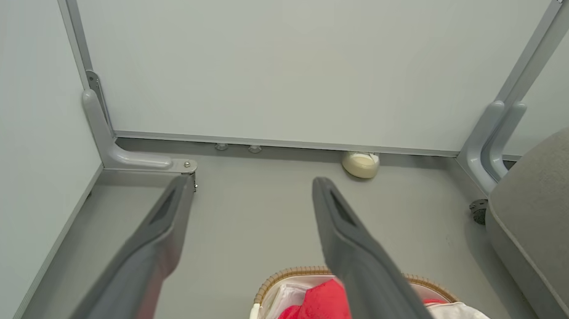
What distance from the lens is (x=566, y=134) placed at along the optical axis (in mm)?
554

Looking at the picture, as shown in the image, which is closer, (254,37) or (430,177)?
(254,37)

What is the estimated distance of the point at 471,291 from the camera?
62.5 centimetres

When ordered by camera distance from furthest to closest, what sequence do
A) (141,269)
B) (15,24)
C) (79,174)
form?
(79,174), (15,24), (141,269)

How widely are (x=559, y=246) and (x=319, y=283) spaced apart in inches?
15.40

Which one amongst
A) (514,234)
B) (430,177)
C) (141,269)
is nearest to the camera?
(141,269)

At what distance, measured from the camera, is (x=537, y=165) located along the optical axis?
57.6 cm

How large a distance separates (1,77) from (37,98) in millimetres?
72

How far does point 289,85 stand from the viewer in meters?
0.700

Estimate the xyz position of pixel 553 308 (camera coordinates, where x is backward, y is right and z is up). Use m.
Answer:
(-0.517, 0.437, -0.244)

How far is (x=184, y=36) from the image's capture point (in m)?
0.603

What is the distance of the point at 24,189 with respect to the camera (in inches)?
14.71

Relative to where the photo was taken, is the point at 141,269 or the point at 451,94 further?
the point at 451,94

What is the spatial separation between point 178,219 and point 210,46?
60.7cm

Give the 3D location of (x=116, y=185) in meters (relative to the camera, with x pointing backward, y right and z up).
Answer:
(-0.686, -0.406, -0.062)

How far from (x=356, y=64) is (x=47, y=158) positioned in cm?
62.4

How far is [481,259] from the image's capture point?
69.5 cm

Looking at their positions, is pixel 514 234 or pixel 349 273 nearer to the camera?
pixel 349 273

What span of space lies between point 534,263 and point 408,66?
443 millimetres

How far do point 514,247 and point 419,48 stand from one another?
0.432 meters

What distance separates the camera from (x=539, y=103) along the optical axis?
815 mm

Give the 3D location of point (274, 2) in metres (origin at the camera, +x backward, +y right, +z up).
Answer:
(-0.590, -0.018, 0.303)

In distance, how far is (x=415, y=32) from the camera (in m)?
0.662
